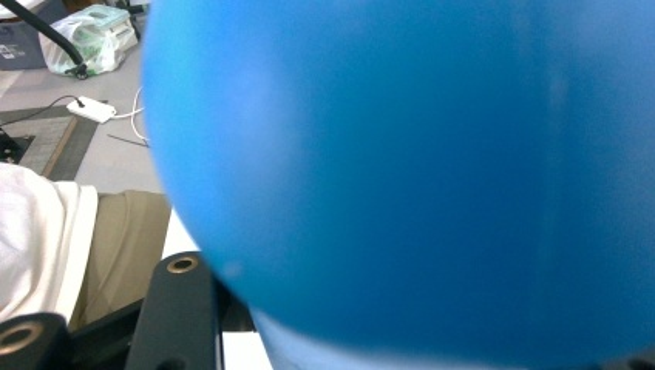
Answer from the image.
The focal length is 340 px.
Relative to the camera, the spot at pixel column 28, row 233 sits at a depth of 0.34 m.
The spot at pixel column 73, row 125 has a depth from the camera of 1.37 m.
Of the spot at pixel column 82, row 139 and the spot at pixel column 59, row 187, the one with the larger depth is the spot at pixel column 82, row 139.
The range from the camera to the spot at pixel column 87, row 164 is 1.25 m.
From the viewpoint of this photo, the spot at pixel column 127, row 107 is 1.46 m away.
